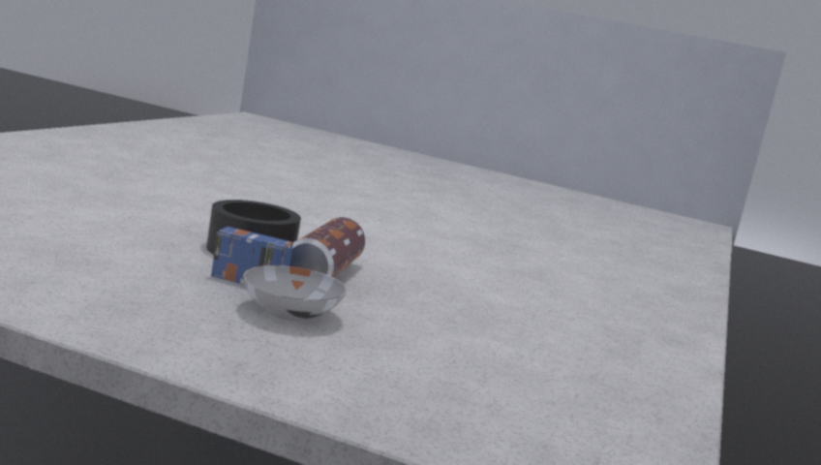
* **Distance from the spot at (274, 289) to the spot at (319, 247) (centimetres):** 7.0 centimetres
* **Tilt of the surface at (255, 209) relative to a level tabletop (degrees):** 90 degrees
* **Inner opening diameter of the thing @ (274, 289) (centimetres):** 9.4 centimetres
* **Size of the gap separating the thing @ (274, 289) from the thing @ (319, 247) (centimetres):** 3.0 centimetres
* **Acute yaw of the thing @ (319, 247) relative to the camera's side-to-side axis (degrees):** 77 degrees
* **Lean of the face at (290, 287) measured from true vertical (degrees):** 46 degrees
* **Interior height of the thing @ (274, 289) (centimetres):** 2.7 centimetres
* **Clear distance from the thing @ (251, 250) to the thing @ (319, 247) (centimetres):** 0.8 centimetres
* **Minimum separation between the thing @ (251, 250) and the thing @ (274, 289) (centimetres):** 0.7 centimetres
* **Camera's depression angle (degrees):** 13 degrees
